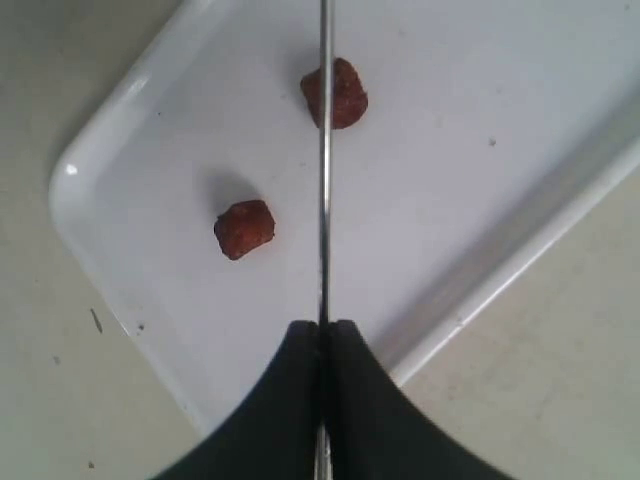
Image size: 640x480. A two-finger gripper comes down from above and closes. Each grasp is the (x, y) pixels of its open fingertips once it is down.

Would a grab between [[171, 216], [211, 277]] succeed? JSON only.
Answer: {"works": false, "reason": "misses"}

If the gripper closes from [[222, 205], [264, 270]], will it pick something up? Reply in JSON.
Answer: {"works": true}

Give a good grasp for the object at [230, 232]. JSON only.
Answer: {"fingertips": [[244, 284], [258, 177]]}

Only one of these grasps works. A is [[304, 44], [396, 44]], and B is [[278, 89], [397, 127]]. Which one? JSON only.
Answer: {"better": "B", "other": "slips"}

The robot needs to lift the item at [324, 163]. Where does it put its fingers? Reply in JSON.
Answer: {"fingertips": [[276, 103], [404, 110]]}

